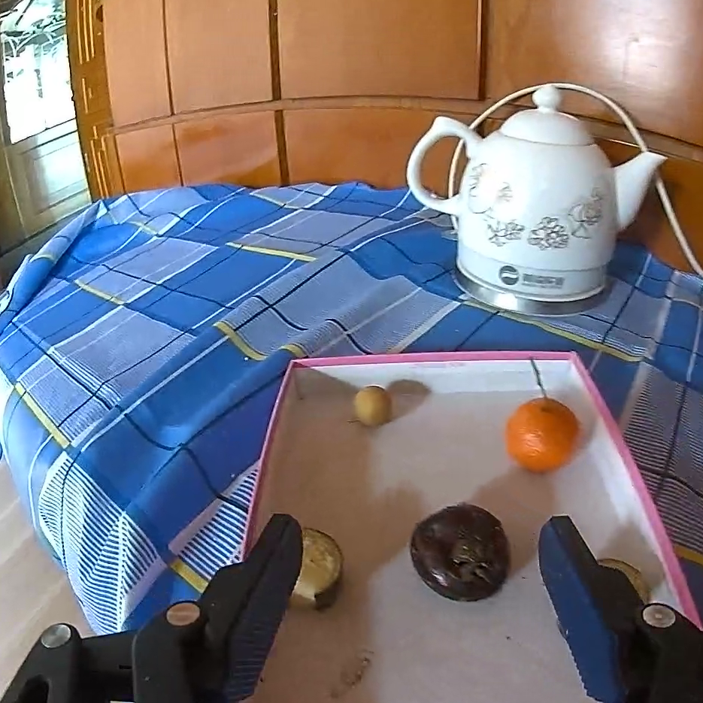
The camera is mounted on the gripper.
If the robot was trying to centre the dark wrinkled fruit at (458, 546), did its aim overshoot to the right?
no
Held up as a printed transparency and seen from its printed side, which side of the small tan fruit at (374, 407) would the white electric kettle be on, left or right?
right
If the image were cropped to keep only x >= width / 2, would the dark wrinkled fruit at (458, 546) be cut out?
no
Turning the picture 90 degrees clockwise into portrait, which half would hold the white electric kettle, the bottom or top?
bottom
